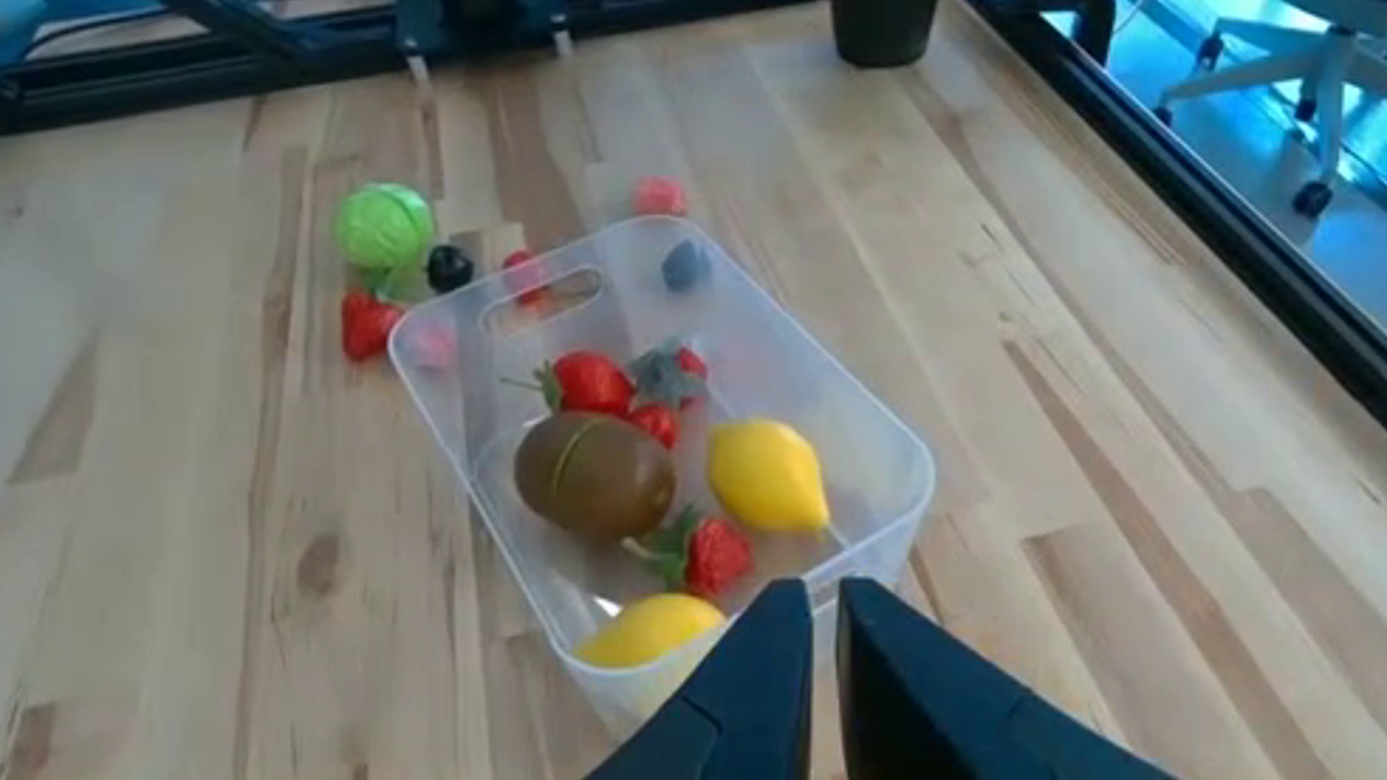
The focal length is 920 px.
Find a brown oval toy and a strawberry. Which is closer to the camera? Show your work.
Brown oval toy: pixel (591, 467), depth ≈ 35.6 cm
Strawberry: pixel (371, 317), depth ≈ 46.4 cm
Depths: 35.6 < 46.4
Closer to the camera: brown oval toy
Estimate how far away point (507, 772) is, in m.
0.332
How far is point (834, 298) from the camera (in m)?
0.492
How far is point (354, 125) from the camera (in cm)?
62.8
